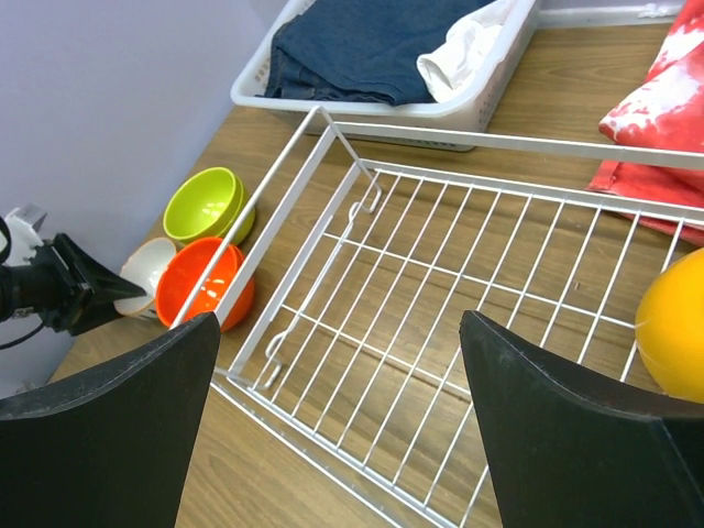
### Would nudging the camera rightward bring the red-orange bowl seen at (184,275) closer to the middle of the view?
No.

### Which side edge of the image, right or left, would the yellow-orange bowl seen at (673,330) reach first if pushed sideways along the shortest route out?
Right.

